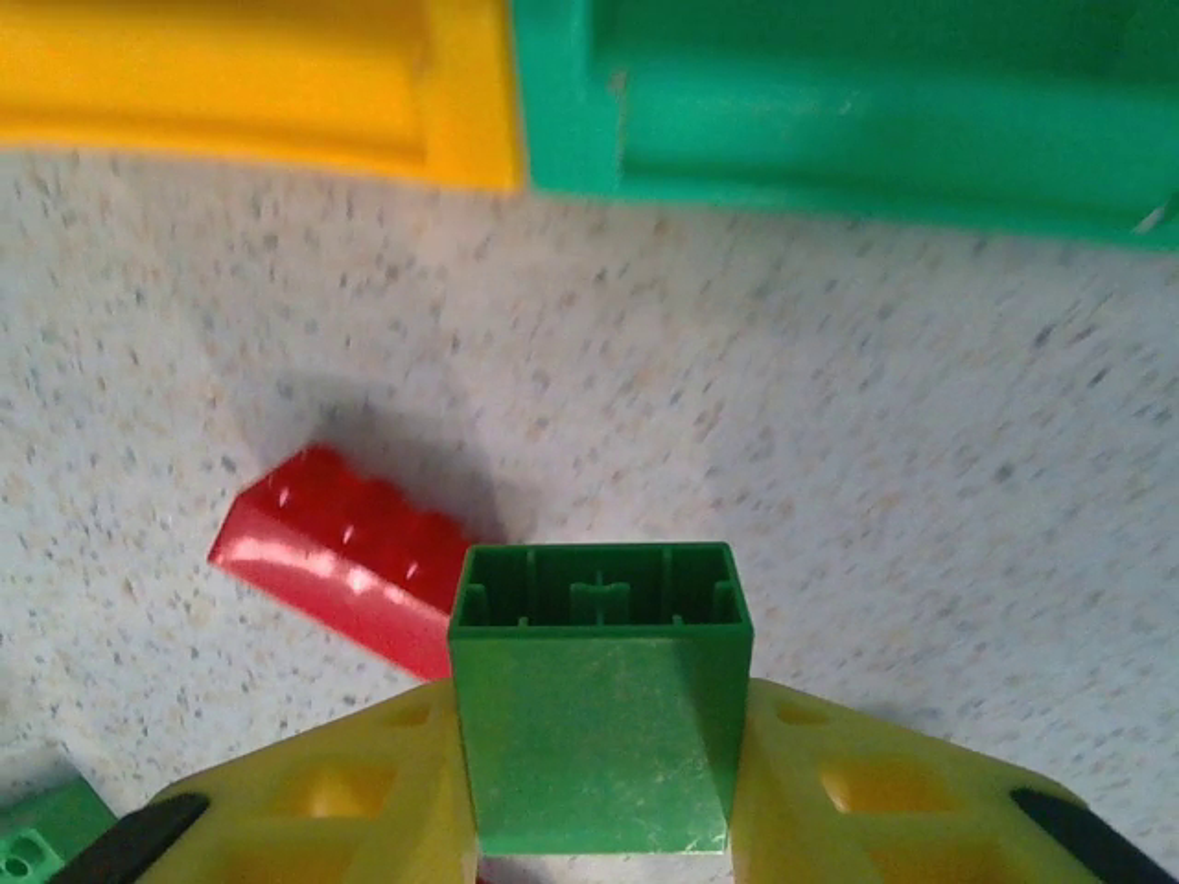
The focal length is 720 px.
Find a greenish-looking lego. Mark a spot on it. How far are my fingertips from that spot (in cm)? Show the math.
Where the fingertips would meet: pixel (602, 717), depth ~ 9.3 cm
Greenish-looking lego: pixel (599, 658), depth ~ 7.5 cm
Forward = object depth - fingertip depth = 7.5 - 9.3 = -1.8 cm
Right of the fingertips ~ -0.1 cm
Down from the fingertips ~ -1.3 cm
Distance = sqrt(forward**2 + right**2 + down**2) = sqrt((-1.8)**2 + (-0.1)**2 + (-1.3)**2) = 2.2 cm
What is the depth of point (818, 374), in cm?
16.4
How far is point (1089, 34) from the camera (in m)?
0.135
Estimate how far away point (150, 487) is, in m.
0.187
